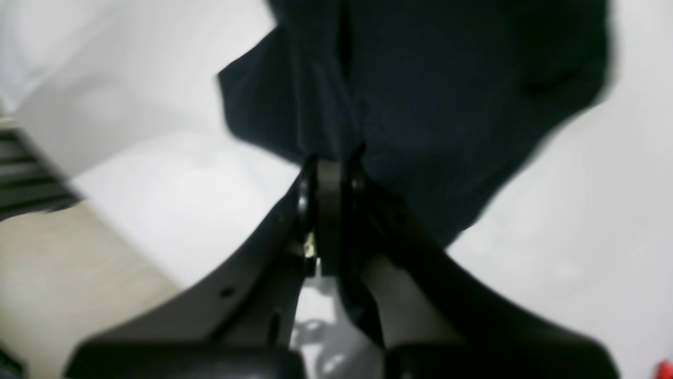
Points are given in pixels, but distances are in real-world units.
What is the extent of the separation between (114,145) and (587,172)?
1.418ft

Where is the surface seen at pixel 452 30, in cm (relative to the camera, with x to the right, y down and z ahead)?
(8.3, -11.5, 20.7)

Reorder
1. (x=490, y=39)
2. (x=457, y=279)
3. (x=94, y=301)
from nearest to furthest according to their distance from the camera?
(x=457, y=279) → (x=490, y=39) → (x=94, y=301)

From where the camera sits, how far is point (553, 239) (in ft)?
0.906

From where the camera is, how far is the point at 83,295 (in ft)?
3.566

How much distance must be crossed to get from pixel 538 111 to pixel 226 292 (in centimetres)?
25.7

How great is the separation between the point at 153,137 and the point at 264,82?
0.121 m

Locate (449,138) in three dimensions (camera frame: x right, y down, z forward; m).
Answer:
(0.084, -0.039, 0.217)

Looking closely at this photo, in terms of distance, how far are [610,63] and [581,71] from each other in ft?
0.123

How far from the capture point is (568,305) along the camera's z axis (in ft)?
0.945

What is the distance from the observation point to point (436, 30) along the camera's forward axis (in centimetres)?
20.7

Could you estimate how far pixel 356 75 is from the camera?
8.38 inches

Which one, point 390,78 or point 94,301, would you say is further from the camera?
point 94,301

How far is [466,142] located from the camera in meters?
0.219

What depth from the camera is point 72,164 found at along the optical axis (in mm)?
263

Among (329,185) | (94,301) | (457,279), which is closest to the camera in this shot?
(457,279)

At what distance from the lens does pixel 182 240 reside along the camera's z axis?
0.279 metres

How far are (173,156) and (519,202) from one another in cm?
32.3

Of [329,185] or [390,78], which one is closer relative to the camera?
[329,185]

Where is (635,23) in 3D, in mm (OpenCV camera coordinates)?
(253, -141, 239)

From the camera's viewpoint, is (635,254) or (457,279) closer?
(457,279)

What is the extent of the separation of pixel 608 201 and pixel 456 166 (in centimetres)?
17.1

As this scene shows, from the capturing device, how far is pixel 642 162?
260mm
